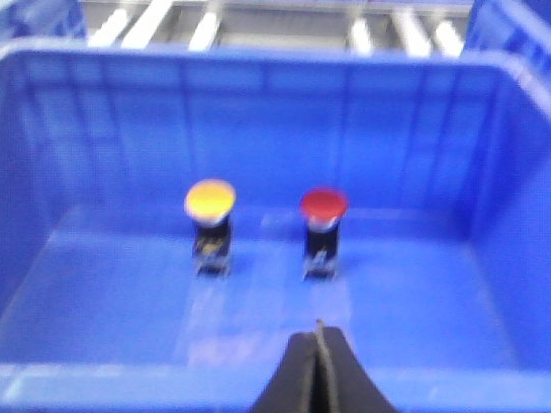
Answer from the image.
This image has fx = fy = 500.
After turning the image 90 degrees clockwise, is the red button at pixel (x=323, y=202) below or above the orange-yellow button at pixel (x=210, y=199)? below
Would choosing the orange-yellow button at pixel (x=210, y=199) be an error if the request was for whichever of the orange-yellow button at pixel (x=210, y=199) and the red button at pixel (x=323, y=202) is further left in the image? no
